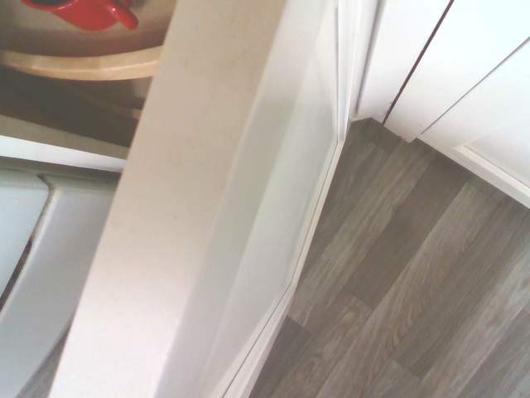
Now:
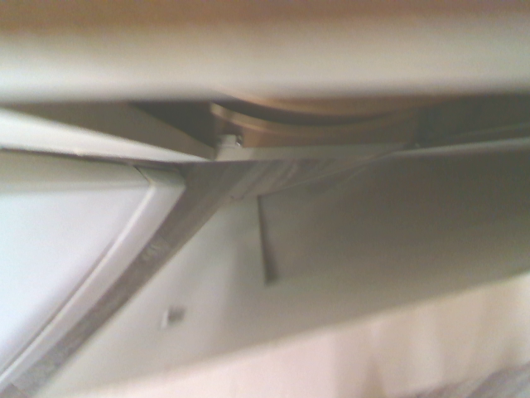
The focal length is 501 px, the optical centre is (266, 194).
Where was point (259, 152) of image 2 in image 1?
hidden
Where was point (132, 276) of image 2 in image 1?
hidden
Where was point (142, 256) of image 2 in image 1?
hidden
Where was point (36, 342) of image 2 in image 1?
out of view
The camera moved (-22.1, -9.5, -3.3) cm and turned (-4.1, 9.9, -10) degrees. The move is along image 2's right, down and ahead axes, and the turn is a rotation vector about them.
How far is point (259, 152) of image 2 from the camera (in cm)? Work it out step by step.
Match in image 1: hidden, so can't triangulate
Depth by eye ≈ 82.6 cm
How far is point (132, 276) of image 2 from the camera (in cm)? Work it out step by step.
Match in image 1: hidden, so can't triangulate
Depth by eye ≈ 91.9 cm
